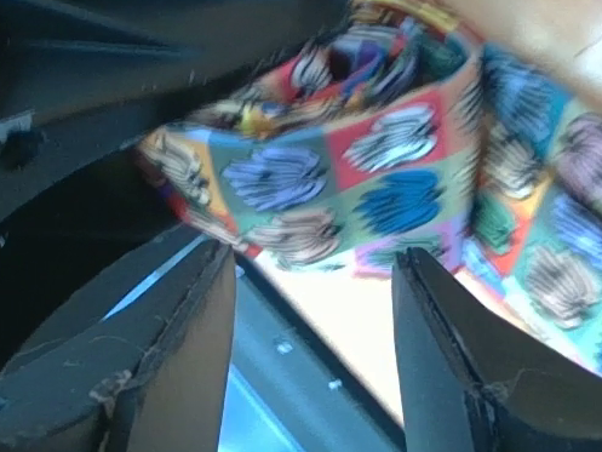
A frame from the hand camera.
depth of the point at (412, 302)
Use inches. 4.4in.
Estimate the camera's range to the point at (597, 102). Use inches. 5.7in.
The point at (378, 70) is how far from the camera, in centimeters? 16.2cm.
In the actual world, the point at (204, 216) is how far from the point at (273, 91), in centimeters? 3.2cm.
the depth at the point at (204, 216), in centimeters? 17.5cm.
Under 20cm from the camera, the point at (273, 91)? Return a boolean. True
